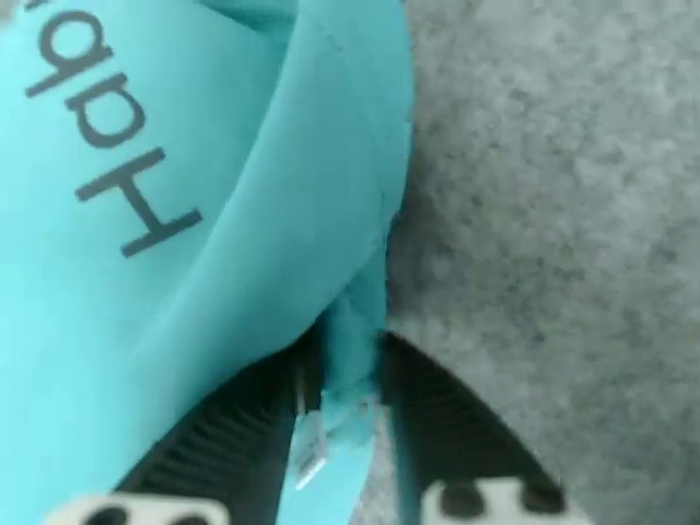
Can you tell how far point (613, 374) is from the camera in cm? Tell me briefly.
It's about 13.2 centimeters away.

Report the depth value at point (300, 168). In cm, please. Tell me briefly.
The depth is 10.9 centimeters.

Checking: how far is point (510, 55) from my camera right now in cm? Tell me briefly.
Around 11.8 centimeters.

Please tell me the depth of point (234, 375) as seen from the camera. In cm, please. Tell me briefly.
11.7 centimeters.

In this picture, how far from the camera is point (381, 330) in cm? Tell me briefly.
12.9 centimeters, roughly.

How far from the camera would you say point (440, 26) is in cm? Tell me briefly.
I'd say 11.9 centimeters.

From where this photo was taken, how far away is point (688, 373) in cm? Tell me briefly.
12.9 centimeters or so.

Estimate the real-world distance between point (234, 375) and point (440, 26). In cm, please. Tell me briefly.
I'd say 9.7 centimeters.

